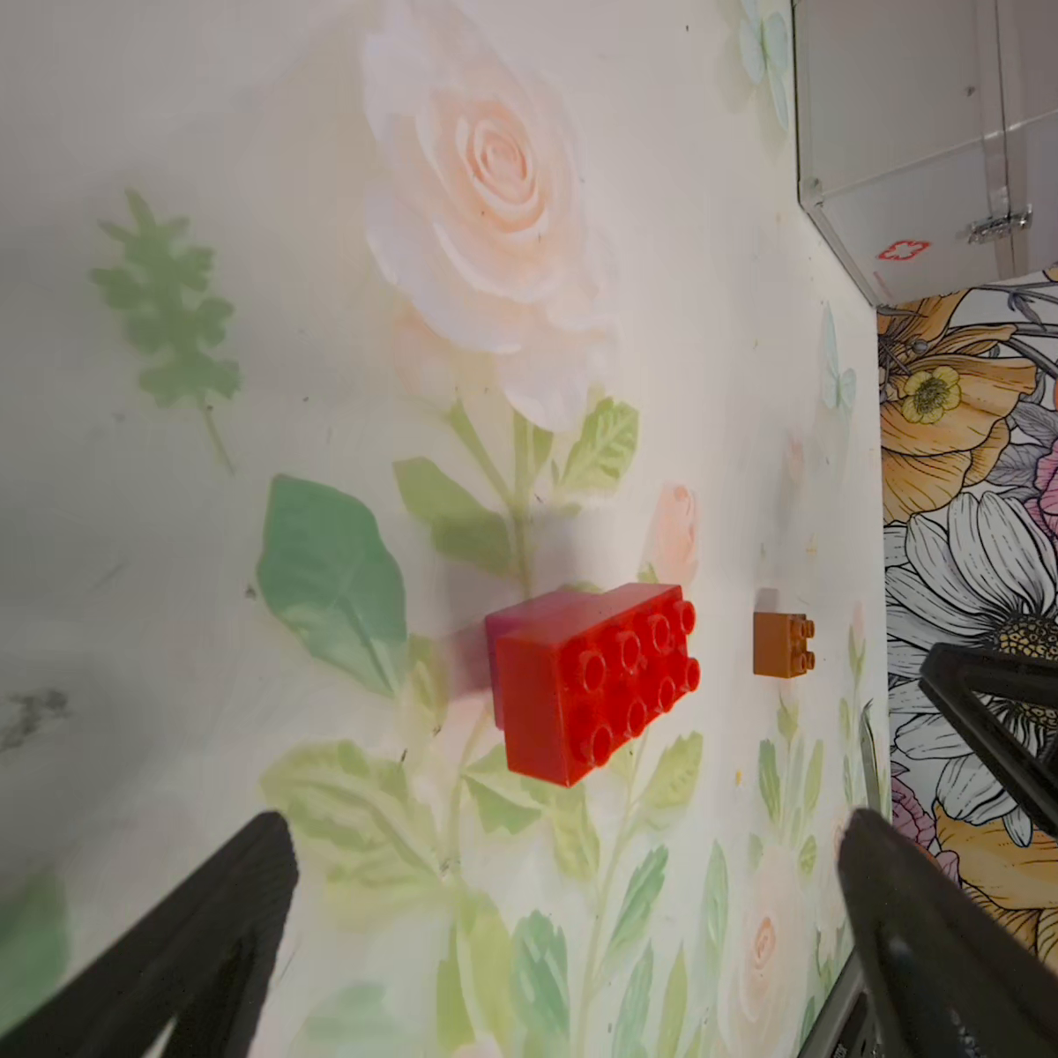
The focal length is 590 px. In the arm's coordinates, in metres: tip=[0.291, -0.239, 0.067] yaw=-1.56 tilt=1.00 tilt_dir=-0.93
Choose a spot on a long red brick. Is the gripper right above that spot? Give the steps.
Long red brick: at (591, 683)
Where the gripper would land: (354, 759)
Gap right in the image ≈ 0.038 m
Gap up in the image ≈ 0.015 m
Image right, in the arm's axes = (cos(yaw), sin(yaw)) = (cos(-1.56), sin(-1.56)) = (0.011, -1.000)
Image up, in the arm's axes = (-sin(yaw), cos(yaw)) = (1.000, 0.011)
Move = gap right × image right + gap up × image up = 0.038 × (0.011, -1.000) + 0.015 × (1.000, 0.011) = (0.015, -0.038) m
New position = tip + move = (0.291, -0.239) + (0.015, -0.038) = (0.306, -0.277) m
Distance to move = √(0.015² + (-0.038)²) = 0.041 m
Lined up (within 0.02 m)? 0.041 ≥ 0.02, so no
